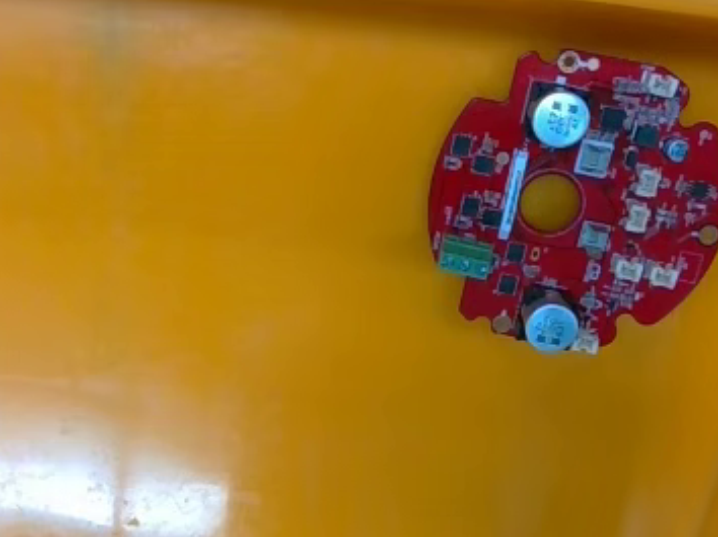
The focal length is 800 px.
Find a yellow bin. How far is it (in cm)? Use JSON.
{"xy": [181, 47], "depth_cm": 23.2}
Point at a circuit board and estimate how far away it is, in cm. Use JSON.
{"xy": [652, 209], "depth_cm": 24.3}
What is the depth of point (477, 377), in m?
0.276
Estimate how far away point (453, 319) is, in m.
0.267
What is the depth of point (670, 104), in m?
0.232
